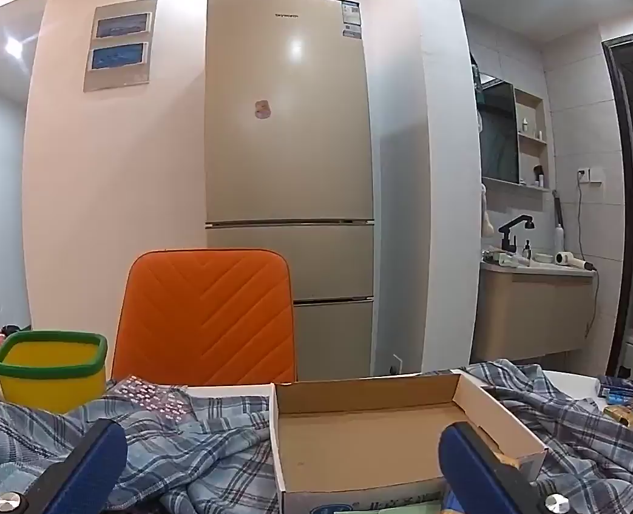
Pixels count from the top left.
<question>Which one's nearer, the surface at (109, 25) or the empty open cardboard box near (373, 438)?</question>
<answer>the empty open cardboard box near (373, 438)</answer>
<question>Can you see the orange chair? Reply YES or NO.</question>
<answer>YES</answer>
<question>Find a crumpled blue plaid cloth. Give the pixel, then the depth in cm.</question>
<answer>(185, 493), 23.0 cm</answer>
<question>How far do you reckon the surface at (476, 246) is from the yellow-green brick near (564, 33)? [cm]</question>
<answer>not in view</answer>
